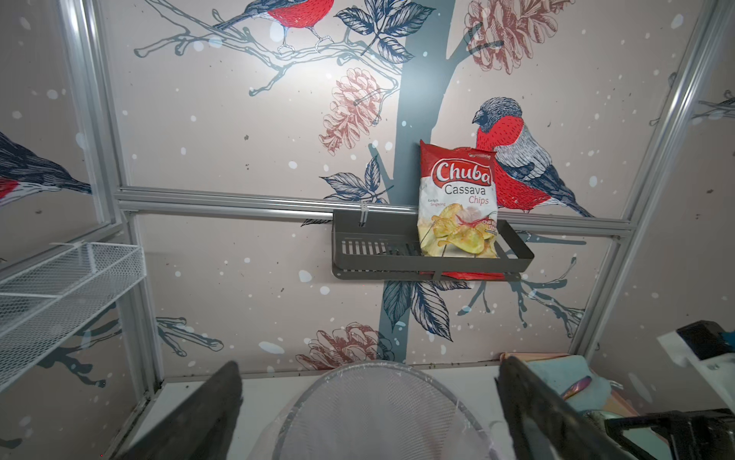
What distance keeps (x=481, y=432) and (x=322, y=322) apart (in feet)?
1.495

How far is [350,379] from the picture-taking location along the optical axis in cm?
35.7

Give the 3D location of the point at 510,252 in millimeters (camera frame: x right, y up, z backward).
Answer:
(394, -71, -706)

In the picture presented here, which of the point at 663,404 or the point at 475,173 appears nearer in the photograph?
the point at 475,173

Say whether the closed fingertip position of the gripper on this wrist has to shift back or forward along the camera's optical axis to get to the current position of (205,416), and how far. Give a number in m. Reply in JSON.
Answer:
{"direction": "back", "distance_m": 0.020}

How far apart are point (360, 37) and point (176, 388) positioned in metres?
0.817

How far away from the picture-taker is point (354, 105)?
540 mm

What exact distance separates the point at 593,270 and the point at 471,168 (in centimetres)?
54.3

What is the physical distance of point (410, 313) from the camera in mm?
714

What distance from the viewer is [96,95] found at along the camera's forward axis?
426 millimetres

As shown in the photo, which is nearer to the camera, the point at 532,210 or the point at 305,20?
the point at 305,20

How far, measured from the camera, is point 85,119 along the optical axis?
16.82 inches

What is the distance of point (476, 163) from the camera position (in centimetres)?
55.3

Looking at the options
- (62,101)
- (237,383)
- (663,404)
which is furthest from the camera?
(663,404)

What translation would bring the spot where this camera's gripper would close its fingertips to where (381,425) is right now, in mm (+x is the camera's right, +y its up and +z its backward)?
(23, -226, -284)

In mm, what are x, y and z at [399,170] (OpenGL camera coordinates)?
(77, 117, -596)

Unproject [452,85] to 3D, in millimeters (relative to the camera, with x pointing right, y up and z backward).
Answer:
(188, 283, -562)

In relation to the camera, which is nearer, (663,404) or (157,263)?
(157,263)

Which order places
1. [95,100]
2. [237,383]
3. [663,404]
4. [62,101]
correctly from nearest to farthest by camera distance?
[237,383]
[62,101]
[95,100]
[663,404]

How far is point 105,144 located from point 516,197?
2.845 feet

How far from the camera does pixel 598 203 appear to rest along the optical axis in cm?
68.8

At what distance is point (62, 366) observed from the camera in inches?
16.55

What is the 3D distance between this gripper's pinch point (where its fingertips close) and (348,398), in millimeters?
318

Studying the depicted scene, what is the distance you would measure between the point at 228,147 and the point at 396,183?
14.18 inches

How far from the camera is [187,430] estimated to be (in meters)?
0.068

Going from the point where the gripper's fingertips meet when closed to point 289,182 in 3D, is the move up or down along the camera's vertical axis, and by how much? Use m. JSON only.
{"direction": "up", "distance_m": 0.136}

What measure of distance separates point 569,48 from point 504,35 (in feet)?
0.524
